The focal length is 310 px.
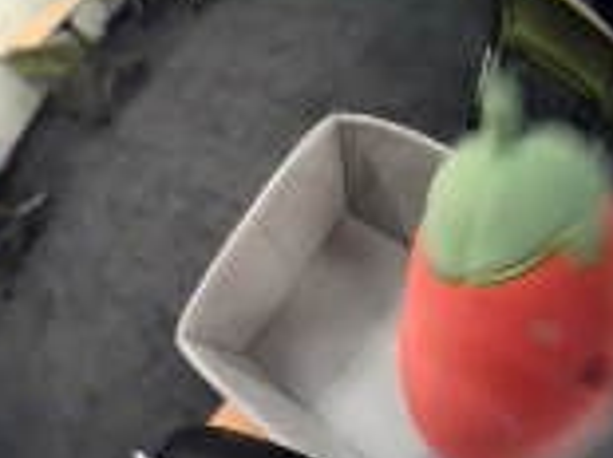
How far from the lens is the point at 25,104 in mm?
1676

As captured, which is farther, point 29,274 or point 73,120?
point 73,120

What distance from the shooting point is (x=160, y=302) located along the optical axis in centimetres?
120.1

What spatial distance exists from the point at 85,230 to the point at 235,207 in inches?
35.66

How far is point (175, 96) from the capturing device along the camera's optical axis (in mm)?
1728

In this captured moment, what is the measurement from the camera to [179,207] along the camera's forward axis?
1387mm

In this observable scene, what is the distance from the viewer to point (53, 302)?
4.112ft

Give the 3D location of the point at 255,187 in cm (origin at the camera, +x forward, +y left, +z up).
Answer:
(137.2, 21.2, 18.1)

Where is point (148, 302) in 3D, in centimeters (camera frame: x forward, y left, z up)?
(120.5, 67.2, -31.5)

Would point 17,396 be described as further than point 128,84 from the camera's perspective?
No

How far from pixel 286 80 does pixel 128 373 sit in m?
1.642

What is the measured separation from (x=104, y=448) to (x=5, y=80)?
8.642 ft

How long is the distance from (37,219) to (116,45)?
1.721 m

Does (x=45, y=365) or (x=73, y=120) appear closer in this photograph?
(x=45, y=365)

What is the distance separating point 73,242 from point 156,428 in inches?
46.03

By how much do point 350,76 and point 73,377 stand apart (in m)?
2.049

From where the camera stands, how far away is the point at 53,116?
197.2cm

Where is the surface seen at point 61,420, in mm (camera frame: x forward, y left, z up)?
(964, 1111, -955)

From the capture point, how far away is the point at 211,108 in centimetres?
162.5

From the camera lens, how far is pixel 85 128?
1.806m

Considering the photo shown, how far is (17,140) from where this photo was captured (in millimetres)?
1718
